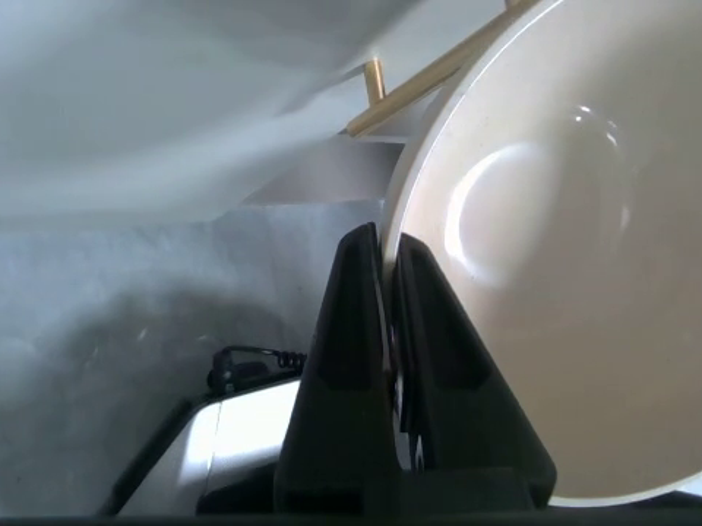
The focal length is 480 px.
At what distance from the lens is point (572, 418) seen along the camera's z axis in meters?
0.187

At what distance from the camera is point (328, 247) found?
0.898 m

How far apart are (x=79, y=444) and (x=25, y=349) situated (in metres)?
0.157

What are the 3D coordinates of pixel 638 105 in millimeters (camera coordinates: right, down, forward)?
(107, -59, 177)

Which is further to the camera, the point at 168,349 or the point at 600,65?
the point at 168,349

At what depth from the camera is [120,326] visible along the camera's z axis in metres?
0.707

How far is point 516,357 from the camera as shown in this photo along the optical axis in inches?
7.74

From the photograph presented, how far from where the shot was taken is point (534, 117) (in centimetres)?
17.5

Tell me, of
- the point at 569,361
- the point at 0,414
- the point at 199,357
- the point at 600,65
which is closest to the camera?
the point at 600,65

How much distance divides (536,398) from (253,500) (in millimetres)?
462

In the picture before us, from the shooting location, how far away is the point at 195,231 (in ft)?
2.529

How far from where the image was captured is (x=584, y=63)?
0.162 metres

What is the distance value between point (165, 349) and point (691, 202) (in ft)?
2.343

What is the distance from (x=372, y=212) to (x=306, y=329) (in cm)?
27.1

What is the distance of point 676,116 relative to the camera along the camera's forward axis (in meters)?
0.177

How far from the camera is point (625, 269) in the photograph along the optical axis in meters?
0.201

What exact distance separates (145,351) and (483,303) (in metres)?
0.656

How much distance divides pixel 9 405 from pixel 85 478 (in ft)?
0.493

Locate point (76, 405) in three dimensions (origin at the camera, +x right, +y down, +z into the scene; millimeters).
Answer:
(-395, 205, 676)

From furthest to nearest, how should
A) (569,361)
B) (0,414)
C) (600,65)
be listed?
(0,414) → (569,361) → (600,65)

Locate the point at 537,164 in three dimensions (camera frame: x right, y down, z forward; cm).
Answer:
(7.3, -3.9, 18.7)

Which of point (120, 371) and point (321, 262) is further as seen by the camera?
point (321, 262)

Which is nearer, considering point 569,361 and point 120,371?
point 569,361
